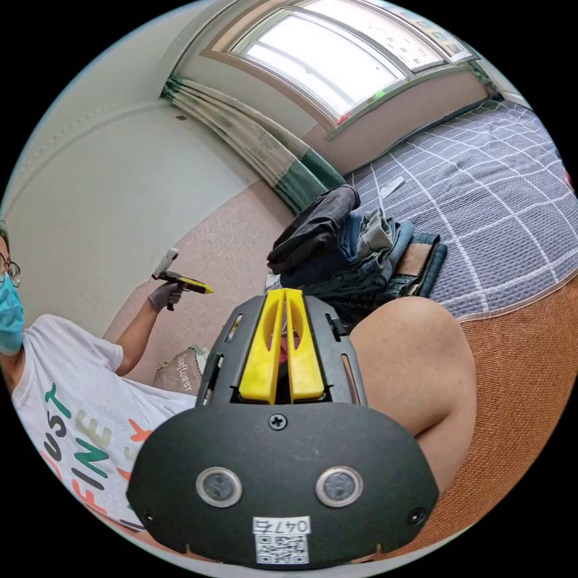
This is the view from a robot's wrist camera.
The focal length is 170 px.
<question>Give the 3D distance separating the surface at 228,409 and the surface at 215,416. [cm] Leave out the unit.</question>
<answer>0.5</answer>
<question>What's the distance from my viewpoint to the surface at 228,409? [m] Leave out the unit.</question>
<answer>0.047</answer>
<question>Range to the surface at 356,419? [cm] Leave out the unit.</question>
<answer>4.4</answer>
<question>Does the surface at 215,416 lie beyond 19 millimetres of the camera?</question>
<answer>yes</answer>
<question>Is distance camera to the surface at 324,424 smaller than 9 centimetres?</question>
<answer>yes</answer>
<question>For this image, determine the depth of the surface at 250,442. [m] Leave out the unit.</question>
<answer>0.038</answer>
